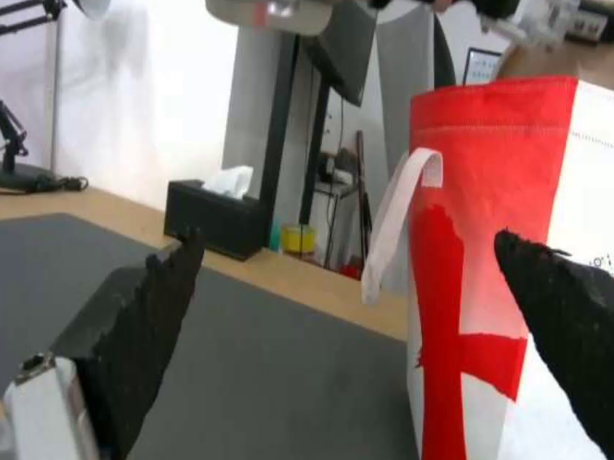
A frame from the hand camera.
Nearer to camera: pixel column 330, row 172, or pixel column 130, row 281? -> Pixel column 130, row 281.
Tell me how far into the scene the bag at column 613, row 197 sits, measured from the camera. (Unit: centimeters) -> Roughly 22.1 cm.
I'd like the distance from the camera to pixel column 249, row 431. (Unit: centimeters) -> Roughly 38.1 cm.
How far does the camera sit from pixel column 229, row 79, in centimeters? -> Roughly 97.1 cm.
Find the distance between pixel column 296, row 78 and the camera. (Unit: centimeters) -> Roughly 126.4 cm.
If you stretched a string from pixel column 229, row 79 straight to the bag at column 613, row 197, how long would it be, in centimeters? -> Roughly 90.2 cm.
